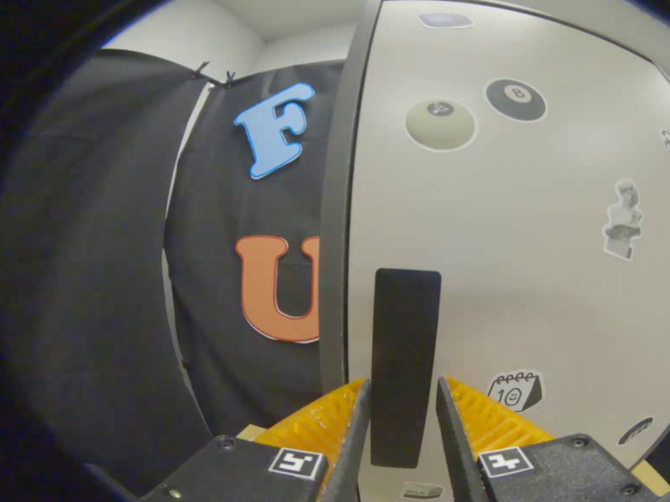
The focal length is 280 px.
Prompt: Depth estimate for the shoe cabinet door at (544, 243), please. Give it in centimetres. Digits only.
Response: 13

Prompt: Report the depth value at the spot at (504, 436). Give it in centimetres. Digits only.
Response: 6

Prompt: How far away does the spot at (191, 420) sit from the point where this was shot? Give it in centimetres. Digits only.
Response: 76

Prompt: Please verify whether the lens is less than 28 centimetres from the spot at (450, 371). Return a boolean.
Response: True

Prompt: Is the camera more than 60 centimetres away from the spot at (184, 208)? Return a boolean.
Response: True

